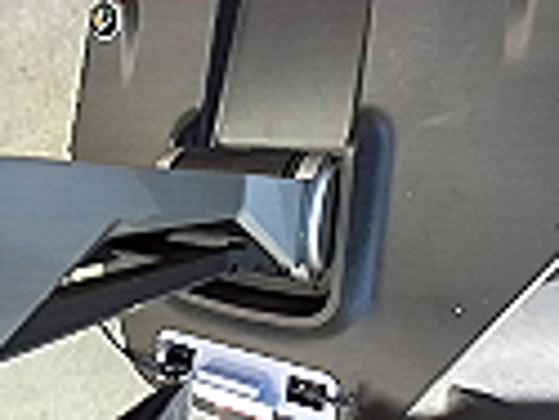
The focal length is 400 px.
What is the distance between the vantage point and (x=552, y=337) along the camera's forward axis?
0.599 meters

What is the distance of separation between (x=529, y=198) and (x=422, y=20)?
0.643 feet

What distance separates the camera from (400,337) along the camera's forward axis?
0.374m

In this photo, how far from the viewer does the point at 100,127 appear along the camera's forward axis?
0.557 meters

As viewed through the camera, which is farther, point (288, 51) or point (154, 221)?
point (288, 51)

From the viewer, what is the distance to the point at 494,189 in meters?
0.363

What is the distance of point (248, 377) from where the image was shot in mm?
436

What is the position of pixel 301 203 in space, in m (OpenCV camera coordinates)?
(0.018, -0.006, 0.336)

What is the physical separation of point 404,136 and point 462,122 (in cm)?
5.1

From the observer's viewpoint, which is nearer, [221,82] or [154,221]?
[154,221]

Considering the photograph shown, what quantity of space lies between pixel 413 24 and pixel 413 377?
1.099 ft

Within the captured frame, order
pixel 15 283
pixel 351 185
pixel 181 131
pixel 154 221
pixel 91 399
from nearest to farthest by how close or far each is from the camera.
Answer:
pixel 15 283
pixel 154 221
pixel 351 185
pixel 181 131
pixel 91 399

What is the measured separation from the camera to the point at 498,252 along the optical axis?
355 mm

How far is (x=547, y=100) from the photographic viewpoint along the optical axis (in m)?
0.357

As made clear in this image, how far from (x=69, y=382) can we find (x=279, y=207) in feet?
3.360

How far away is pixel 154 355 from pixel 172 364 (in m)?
0.036

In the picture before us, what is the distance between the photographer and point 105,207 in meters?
0.163

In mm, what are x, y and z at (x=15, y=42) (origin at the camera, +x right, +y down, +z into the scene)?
(-689, -439, 1025)

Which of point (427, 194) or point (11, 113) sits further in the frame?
point (11, 113)

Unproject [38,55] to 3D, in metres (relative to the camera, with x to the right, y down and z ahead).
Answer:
(-0.609, -0.391, 0.994)

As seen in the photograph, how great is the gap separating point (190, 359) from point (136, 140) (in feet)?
0.945

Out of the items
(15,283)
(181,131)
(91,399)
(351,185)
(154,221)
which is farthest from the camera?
(91,399)

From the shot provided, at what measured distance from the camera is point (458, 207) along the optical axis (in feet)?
1.212
